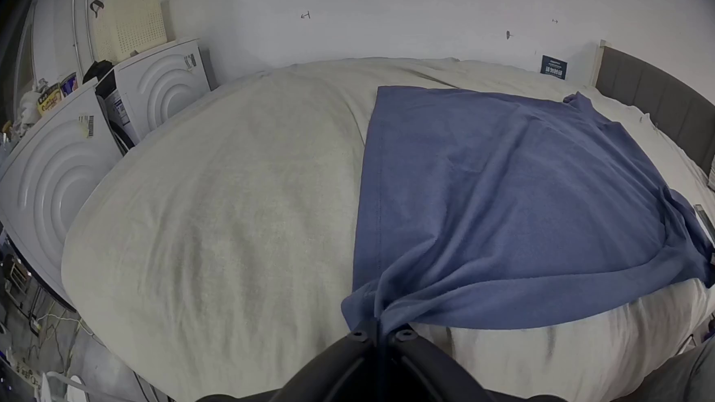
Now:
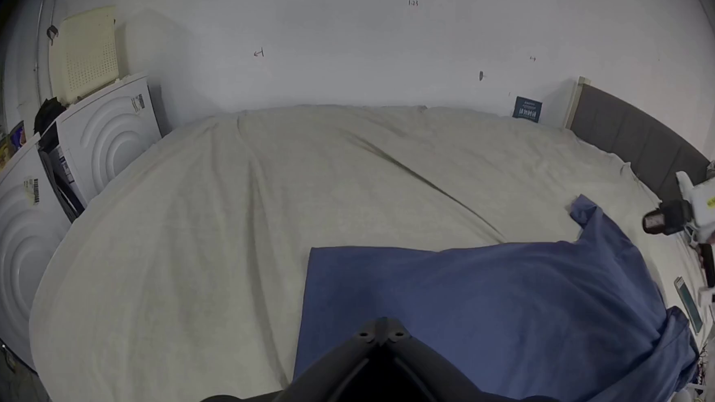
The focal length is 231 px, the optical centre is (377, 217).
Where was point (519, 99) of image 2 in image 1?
[545, 58]
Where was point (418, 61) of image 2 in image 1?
[449, 20]
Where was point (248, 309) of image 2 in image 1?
[328, 135]
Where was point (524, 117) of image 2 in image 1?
[551, 74]
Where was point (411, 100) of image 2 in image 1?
[445, 55]
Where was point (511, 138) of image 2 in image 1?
[536, 81]
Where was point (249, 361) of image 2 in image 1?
[328, 159]
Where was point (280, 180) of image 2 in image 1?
[344, 86]
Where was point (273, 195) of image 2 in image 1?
[340, 92]
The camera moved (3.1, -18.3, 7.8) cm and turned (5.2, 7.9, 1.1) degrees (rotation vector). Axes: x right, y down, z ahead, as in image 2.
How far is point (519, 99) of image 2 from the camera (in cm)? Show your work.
Match in image 1: (545, 58)
Lens distortion: too large to triangulate
Depth ≈ 91.7 cm
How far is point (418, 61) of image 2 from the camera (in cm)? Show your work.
Match in image 1: (449, 20)
Lens distortion: too large to triangulate
Depth ≈ 81.8 cm
